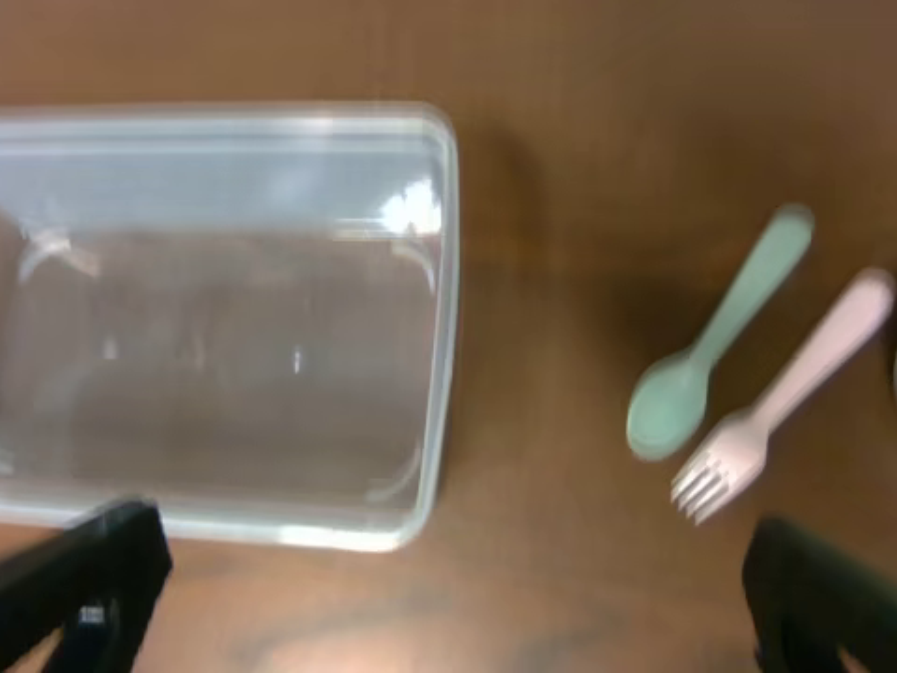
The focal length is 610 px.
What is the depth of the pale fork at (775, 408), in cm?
32.3
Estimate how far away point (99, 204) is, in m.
0.35
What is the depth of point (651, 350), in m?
0.33
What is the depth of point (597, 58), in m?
0.38
